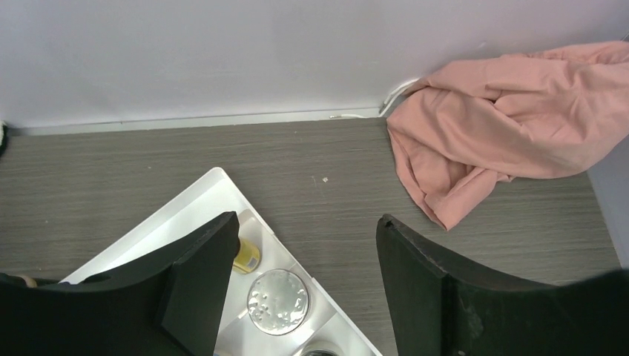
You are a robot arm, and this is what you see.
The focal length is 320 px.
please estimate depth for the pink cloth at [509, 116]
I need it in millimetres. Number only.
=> 384
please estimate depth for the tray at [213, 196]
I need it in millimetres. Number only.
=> 489
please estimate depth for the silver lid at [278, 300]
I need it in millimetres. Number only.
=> 290
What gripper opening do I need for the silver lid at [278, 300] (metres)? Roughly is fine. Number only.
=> 0.06
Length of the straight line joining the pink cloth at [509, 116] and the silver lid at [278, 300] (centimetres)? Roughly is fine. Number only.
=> 34
